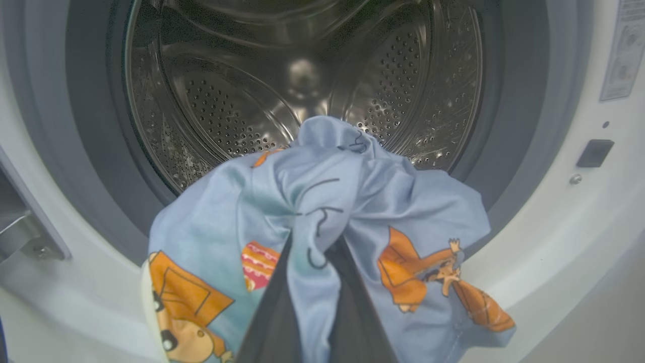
farther item, pixel (524,55) vs pixel (327,62):
Pixel (327,62).
pixel (76,114) or the steel drum at (227,101) farther away:
The steel drum at (227,101).
pixel (390,228) camera depth:
10 centimeters.
pixel (199,129) depth from viewpoint:
45 centimeters.
pixel (118,137) depth:
16 centimeters.
